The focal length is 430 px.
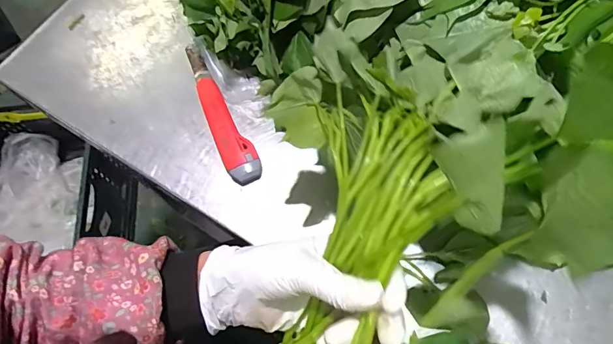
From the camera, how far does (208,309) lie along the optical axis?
30.9cm

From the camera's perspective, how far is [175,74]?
51.9cm

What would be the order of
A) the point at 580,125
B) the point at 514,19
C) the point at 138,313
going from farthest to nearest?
the point at 514,19
the point at 138,313
the point at 580,125

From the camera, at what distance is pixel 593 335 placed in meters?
0.41

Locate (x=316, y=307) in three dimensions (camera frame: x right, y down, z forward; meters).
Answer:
(0.007, 0.099, 0.314)

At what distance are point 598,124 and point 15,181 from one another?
1.28m

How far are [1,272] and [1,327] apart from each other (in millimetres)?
38

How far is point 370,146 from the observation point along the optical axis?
0.934 feet

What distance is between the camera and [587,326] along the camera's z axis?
40.9 cm

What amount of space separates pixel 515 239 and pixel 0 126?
49.93 inches

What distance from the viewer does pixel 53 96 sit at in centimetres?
51.5

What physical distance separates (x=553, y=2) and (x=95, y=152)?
1023mm

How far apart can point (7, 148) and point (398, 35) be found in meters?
1.14

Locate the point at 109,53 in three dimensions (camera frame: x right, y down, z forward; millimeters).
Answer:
(-245, -148, 534)

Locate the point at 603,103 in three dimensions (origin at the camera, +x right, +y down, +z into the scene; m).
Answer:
(0.129, -0.030, 0.187)

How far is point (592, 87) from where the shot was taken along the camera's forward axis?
0.18 metres

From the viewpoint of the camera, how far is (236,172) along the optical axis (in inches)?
18.33

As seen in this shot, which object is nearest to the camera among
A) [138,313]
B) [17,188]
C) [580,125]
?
[580,125]

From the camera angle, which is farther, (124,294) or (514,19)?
(514,19)

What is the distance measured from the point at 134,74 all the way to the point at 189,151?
5.09 inches

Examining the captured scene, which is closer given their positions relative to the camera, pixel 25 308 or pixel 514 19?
pixel 25 308

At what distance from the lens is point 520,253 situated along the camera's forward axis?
42.2cm

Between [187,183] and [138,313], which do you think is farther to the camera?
[187,183]
